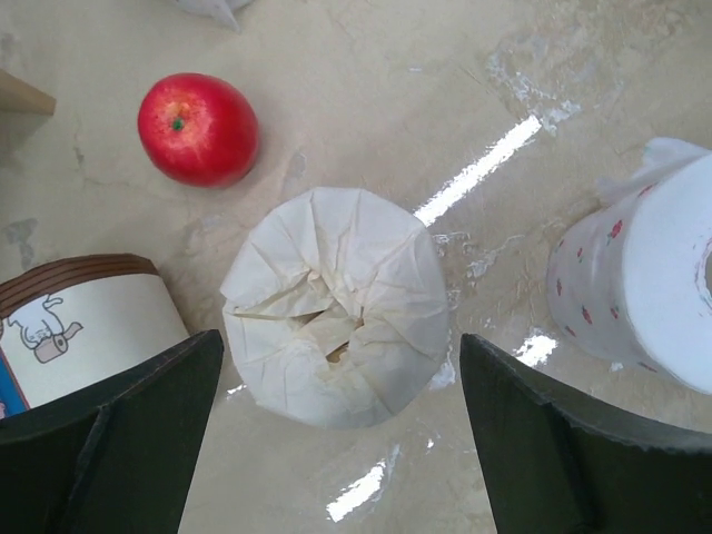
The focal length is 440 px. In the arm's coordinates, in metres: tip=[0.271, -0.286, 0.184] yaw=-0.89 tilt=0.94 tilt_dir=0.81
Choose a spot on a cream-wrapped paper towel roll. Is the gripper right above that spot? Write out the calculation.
Cream-wrapped paper towel roll: at (335, 314)
Spot straight below the gripper: (361, 334)
Offset right in the image ~ -0.014 m
Offset up in the image ~ 0.009 m
Image right, in the arm's axes = (cos(yaw), sin(yaw)) = (cos(-0.89), sin(-0.89)) = (0.629, -0.777)
Image up, in the arm's axes = (-sin(yaw), cos(yaw)) = (0.777, 0.629)
Move = offset right * image right + offset up * image up = -0.014 * (0.629, -0.777) + 0.009 * (0.777, 0.629) = (-0.002, 0.017) m
Goal = tip + move = (0.271, -0.286) + (-0.002, 0.017) = (0.269, -0.269) m
Length of the move = sqrt((-0.002)**2 + 0.017**2) = 0.017 m
Lined up (within 0.02 m)? 0.017 < 0.02, so yes
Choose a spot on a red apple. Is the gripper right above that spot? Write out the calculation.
Red apple: at (198, 134)
Spot straight below the gripper: (361, 334)
Offset right in the image ~ -0.112 m
Offset up in the image ~ 0.120 m
Image right, in the arm's axes = (cos(yaw), sin(yaw)) = (cos(-0.89), sin(-0.89)) = (0.629, -0.777)
Image up, in the arm's axes = (-sin(yaw), cos(yaw)) = (0.777, 0.629)
Move = offset right * image right + offset up * image up = -0.112 * (0.629, -0.777) + 0.120 * (0.777, 0.629) = (0.023, 0.163) m
Goal = tip + move = (0.271, -0.286) + (0.023, 0.163) = (0.294, -0.123) m
Length of the move = sqrt(0.023**2 + 0.163**2) = 0.165 m
Lined up (within 0.02 m)? 0.165 >= 0.02, so no
